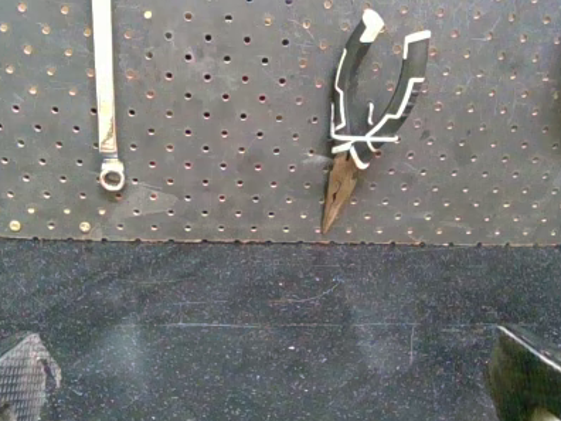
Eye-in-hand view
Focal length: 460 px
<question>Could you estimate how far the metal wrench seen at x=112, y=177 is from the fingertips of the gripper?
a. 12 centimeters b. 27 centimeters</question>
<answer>b.</answer>
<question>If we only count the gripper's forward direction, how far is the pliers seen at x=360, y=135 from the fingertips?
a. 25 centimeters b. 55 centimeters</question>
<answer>a.</answer>
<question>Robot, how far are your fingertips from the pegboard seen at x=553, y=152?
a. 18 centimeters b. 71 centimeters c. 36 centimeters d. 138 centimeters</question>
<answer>c.</answer>
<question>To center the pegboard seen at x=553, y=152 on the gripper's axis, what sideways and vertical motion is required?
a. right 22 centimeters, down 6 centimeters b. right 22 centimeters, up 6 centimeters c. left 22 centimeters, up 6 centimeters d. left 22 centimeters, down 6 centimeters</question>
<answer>a.</answer>
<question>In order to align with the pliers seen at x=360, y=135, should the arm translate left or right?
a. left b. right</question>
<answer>b.</answer>
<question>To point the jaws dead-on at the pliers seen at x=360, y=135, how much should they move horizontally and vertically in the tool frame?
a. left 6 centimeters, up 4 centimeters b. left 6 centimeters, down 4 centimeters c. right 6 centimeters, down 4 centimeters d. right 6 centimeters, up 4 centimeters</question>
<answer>c.</answer>
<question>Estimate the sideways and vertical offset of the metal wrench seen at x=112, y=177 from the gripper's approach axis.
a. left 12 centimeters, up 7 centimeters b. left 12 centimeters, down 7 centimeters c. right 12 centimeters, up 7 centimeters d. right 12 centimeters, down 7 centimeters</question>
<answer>b.</answer>
